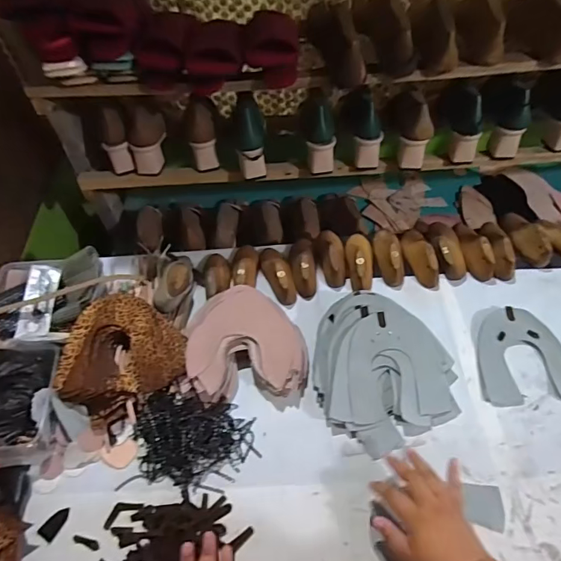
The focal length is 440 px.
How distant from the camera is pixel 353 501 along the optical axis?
1.950ft

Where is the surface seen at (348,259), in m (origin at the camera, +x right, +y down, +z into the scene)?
(0.131, -0.040, 0.842)

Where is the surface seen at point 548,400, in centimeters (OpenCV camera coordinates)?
(40.9, 18.3, 67.2)

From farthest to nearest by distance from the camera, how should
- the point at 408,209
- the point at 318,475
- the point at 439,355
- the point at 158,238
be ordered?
the point at 408,209, the point at 158,238, the point at 439,355, the point at 318,475

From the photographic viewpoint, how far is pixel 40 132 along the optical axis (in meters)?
1.14

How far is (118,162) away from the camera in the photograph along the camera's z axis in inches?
35.15

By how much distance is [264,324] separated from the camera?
0.72 metres

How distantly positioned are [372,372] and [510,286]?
0.34 metres

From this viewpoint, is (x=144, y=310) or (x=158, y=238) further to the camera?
(x=158, y=238)

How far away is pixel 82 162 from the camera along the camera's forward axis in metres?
0.96

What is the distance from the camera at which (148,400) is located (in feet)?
2.24

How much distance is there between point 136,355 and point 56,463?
0.20 meters

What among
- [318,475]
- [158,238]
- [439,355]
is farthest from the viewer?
[158,238]

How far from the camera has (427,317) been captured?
0.79 meters

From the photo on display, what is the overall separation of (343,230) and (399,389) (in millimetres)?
449

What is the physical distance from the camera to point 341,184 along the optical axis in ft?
4.10

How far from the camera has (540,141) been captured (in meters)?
0.91

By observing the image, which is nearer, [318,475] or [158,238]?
[318,475]

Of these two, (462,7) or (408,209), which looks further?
(408,209)

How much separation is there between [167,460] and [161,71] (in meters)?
0.60

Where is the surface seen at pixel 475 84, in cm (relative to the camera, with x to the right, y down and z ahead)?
(37.1, -37.2, 83.7)

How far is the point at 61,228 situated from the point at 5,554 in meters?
0.89

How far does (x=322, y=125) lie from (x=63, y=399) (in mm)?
645
